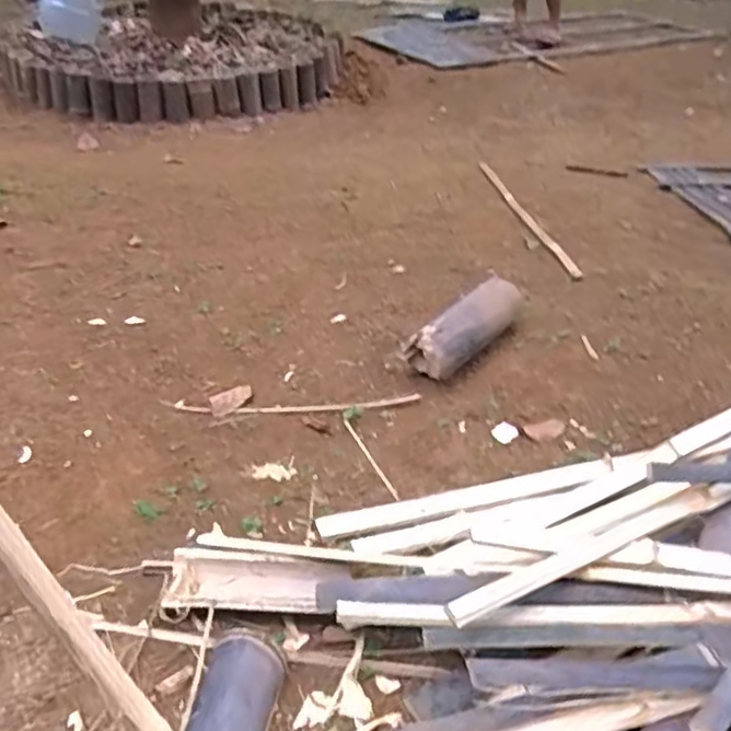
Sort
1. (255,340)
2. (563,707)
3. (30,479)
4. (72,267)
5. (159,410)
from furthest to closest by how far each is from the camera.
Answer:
1. (72,267)
2. (255,340)
3. (159,410)
4. (30,479)
5. (563,707)

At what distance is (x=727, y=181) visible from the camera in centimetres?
237.2

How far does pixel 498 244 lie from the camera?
6.142 feet

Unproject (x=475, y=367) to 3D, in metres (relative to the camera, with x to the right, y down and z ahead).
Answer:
(0.223, 0.003, 1.407)

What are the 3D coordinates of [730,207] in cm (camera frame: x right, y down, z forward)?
(115.0, -49.8, 218.5)

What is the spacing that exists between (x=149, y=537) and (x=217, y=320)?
2.054ft

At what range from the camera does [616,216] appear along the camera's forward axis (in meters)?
2.08

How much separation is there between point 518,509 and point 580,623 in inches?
10.06

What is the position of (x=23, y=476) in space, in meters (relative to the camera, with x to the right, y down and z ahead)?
(-0.552, 0.179, 1.119)

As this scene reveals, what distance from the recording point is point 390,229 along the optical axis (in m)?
1.97

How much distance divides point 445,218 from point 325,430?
38.72 inches

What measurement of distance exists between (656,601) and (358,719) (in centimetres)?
38.9

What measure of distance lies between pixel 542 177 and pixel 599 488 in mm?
1471

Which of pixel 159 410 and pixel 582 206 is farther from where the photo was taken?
pixel 582 206

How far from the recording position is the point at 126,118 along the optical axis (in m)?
2.60

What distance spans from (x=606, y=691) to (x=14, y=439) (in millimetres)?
988

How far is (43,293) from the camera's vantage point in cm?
158.2

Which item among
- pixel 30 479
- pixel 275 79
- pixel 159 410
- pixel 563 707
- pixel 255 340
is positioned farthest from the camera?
pixel 275 79

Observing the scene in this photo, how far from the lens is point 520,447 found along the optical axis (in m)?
1.26

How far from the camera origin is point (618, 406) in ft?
4.46

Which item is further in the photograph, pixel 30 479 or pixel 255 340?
pixel 255 340

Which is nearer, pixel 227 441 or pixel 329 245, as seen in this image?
pixel 227 441

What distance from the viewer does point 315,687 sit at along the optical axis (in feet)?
2.83
